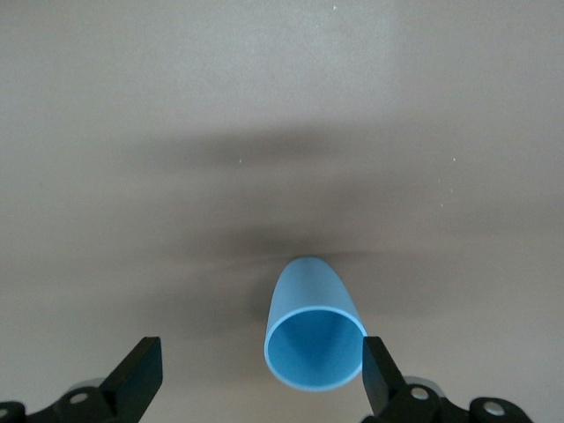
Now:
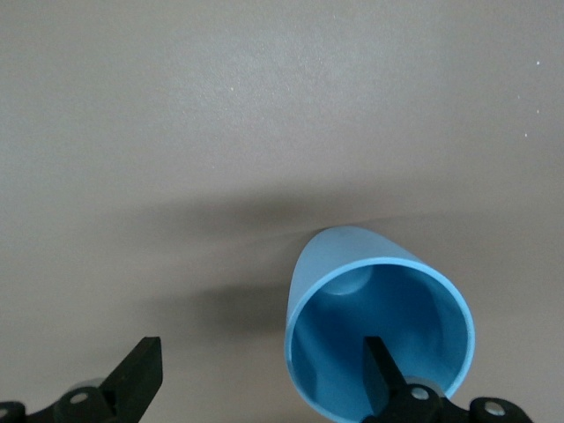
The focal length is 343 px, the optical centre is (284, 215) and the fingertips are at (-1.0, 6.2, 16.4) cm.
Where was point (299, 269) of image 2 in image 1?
[276, 296]
